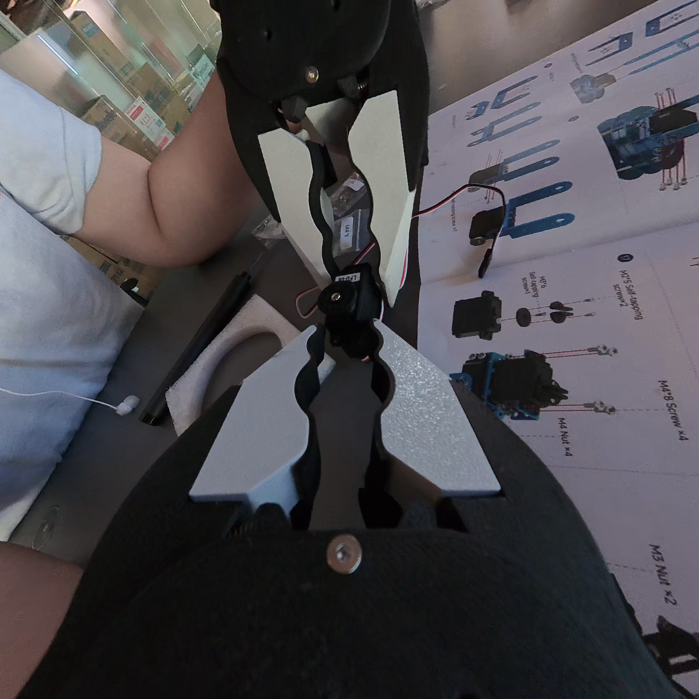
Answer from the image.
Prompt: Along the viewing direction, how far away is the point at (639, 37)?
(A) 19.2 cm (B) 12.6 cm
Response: A

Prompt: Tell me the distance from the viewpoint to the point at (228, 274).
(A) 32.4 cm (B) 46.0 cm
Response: A

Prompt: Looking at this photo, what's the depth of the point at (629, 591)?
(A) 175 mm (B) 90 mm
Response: B

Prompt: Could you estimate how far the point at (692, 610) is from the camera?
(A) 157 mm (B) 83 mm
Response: B

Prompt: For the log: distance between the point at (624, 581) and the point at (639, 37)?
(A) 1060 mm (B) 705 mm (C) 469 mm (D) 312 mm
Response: D

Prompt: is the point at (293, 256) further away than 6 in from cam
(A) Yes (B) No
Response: A

